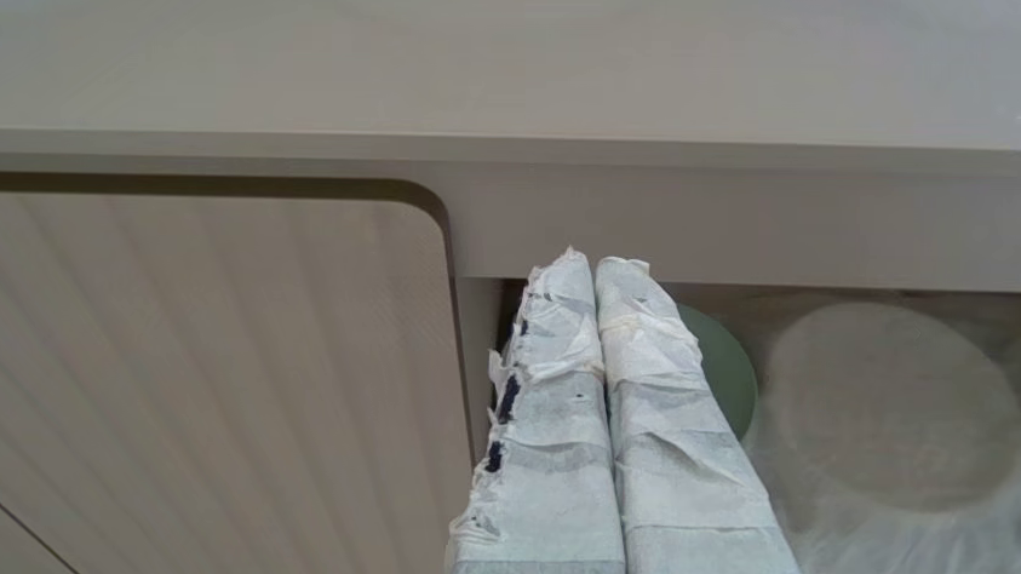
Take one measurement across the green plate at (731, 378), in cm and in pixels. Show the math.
Actual size ≈ 11.3 cm
Opposite edges: (704, 314), (750, 422)
Size in the image = sqrt((750 - 704)^2 + (422 - 314)^2) = 117 px
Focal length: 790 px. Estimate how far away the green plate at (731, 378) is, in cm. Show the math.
Depth = focal length * actual size / size in the image = 790 * 11.3 / 117 = 76.3 cm
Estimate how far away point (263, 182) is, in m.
0.355
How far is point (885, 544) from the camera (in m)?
0.674
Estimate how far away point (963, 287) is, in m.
0.398
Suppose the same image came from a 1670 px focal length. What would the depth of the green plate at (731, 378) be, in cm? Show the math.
Depth = focal length * actual size / size in the image = 1670 * 11.3 / 117 = 161.3 cm
